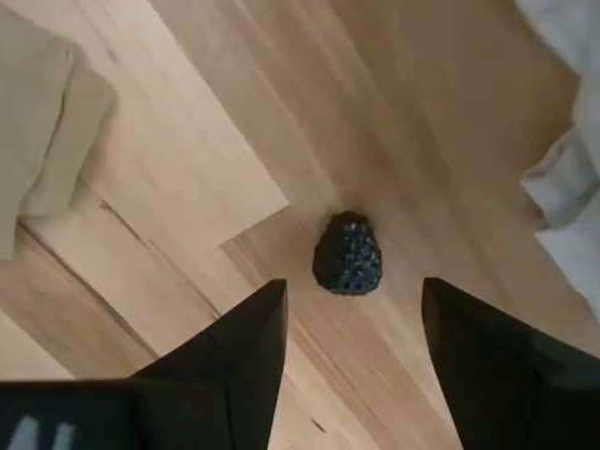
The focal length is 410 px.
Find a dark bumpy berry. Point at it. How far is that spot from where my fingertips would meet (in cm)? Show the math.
Where the fingertips would meet: pixel (360, 295), depth ~ 10.9 cm
Dark bumpy berry: pixel (349, 254), depth ~ 13.0 cm
Forward = object depth - fingertip depth = 13.0 - 10.9 = 2.1 cm
Right of the fingertips ~ -0.1 cm
Down from the fingertips ~ -0.9 cm
Distance = sqrt(forward**2 + right**2 + down**2) = sqrt(2.1**2 + (-0.1)**2 + (-0.9)**2) = 2.3 cm
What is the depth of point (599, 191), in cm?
11.7
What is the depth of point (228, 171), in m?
0.141
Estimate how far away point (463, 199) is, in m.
0.141
